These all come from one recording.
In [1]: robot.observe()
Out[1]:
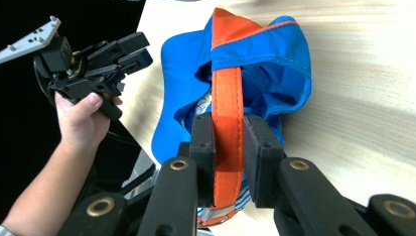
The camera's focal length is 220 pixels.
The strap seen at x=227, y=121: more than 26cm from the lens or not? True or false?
False.
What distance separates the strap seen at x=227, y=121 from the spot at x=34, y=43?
About 26.9cm.
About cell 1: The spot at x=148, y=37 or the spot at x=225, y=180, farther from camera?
The spot at x=148, y=37.
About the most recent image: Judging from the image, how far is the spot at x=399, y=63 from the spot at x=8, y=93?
About 129.3cm.
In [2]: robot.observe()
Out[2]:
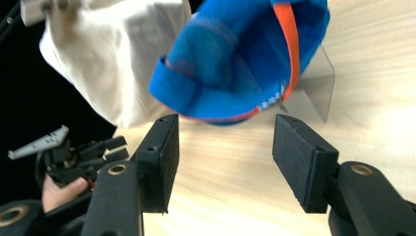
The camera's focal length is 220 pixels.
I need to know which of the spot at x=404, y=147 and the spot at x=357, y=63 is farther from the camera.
The spot at x=357, y=63.
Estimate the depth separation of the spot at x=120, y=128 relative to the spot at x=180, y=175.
About 26.9cm.
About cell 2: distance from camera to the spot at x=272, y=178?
About 25.1cm.
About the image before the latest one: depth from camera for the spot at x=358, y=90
About 15.0cm.
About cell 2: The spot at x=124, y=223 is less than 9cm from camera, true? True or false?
True.
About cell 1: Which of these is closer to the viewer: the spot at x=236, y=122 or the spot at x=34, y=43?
The spot at x=236, y=122.
